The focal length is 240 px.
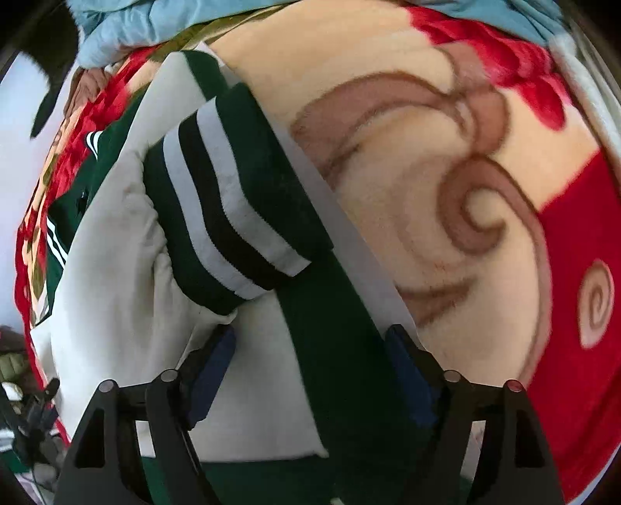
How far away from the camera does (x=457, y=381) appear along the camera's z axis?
5.9 cm

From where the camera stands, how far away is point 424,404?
0.059 meters

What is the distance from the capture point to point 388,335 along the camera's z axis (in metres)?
0.094

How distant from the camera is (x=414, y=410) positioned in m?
0.063

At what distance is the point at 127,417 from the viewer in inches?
1.94

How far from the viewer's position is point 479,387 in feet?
0.181
